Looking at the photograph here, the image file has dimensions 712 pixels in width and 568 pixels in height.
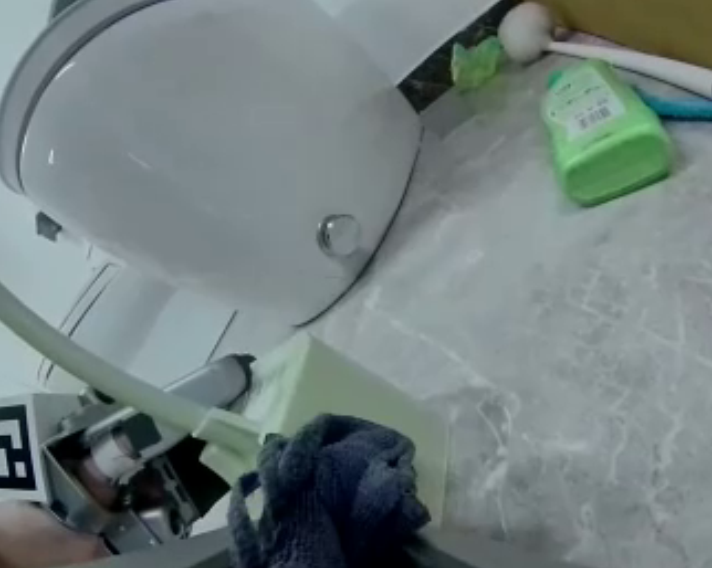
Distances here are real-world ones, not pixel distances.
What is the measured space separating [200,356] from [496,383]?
40.51 inches

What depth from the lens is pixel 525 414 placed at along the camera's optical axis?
0.529 ft

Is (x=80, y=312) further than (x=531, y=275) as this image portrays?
Yes

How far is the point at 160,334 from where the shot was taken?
0.957 metres

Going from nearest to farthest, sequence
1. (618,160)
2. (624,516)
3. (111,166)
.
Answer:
(624,516)
(618,160)
(111,166)

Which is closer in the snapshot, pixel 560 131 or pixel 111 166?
pixel 560 131

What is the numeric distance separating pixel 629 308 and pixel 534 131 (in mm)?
290

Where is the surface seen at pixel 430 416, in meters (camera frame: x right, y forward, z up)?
(0.046, 0.189, -0.079)

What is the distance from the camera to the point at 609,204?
0.698 ft

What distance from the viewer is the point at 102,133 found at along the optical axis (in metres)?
0.293

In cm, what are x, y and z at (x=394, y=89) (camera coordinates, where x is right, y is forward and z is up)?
(9.0, 72.8, 44.1)

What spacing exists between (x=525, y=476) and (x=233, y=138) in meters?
0.411

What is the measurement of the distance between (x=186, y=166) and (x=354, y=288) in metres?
0.255

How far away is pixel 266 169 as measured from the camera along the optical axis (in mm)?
386

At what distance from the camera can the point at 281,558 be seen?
5.6cm

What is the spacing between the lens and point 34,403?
130 mm

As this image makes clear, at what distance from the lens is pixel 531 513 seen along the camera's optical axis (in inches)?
4.77
